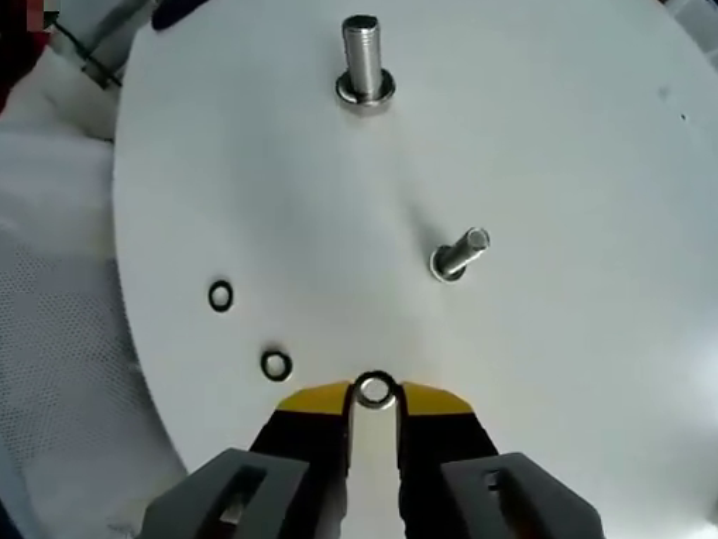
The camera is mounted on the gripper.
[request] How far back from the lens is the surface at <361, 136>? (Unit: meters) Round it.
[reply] The range from the camera to the surface at <361, 136> is 0.17 meters.
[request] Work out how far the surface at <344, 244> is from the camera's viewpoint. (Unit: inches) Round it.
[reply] The estimated depth of the surface at <344, 244> from the camera is 6 inches.
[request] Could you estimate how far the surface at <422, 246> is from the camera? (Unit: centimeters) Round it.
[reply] From the lens, the surface at <422, 246> is about 16 centimeters away.
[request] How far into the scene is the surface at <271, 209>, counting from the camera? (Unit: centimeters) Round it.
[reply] The surface at <271, 209> appears at a camera distance of 17 centimeters.
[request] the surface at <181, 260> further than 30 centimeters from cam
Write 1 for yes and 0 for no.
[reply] 0
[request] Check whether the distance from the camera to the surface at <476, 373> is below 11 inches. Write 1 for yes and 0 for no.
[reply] 1
